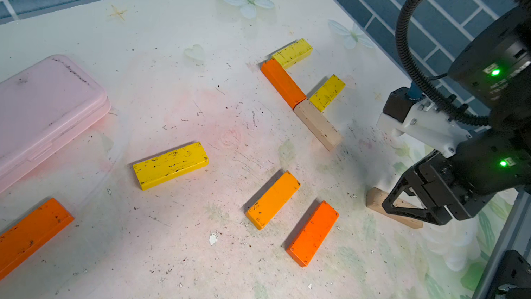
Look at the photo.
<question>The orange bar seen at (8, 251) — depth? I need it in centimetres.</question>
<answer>Around 22.8 cm</answer>
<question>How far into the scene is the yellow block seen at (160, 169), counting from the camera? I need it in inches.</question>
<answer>Around 11.5 in</answer>
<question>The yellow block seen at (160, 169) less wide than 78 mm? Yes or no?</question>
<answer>Yes</answer>
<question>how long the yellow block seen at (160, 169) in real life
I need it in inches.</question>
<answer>Around 3.4 in</answer>
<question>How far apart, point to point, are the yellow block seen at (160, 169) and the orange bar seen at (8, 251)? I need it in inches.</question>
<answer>Around 6.3 in</answer>
